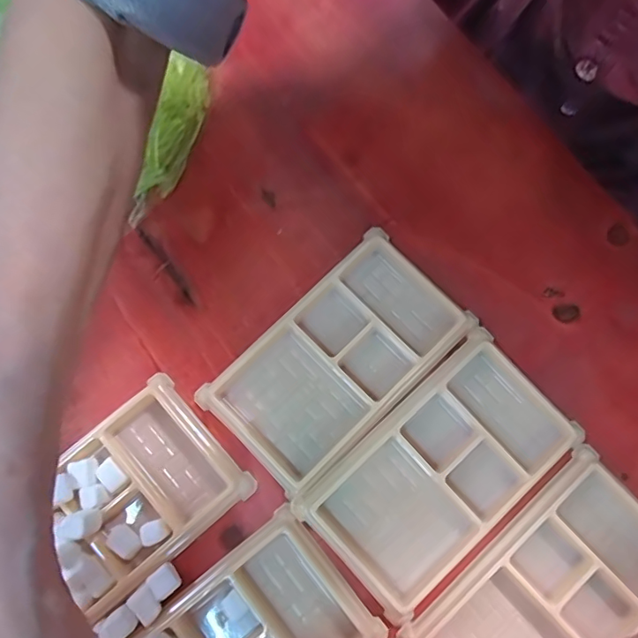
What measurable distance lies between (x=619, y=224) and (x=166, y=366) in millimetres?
267

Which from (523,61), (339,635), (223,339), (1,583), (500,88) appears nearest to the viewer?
(1,583)

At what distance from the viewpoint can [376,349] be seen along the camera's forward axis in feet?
0.933

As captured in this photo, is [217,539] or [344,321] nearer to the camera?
[217,539]

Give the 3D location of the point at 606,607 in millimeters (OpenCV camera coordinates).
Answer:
(143, 143, 244)

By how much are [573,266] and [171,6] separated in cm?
23.4

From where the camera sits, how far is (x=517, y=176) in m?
0.312

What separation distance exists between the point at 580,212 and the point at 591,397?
0.355 ft

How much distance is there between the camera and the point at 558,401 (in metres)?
0.275

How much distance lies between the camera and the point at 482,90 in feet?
1.087

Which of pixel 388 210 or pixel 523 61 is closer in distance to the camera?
pixel 388 210

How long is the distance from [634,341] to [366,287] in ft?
0.493

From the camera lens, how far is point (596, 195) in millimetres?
307

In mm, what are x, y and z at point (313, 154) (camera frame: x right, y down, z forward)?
(-3, -96, 319)

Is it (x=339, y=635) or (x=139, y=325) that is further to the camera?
(x=139, y=325)

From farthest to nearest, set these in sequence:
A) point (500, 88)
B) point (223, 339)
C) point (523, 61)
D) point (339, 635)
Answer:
point (523, 61) > point (500, 88) > point (223, 339) > point (339, 635)

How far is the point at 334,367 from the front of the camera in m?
0.274

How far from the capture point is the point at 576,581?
0.787 feet

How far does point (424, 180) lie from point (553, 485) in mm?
183

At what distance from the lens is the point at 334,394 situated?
0.911ft

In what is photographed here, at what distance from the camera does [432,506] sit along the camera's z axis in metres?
0.261

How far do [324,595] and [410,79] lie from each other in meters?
0.301

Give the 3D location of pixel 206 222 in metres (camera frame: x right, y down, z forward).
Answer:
(-0.063, -0.054, 0.306)
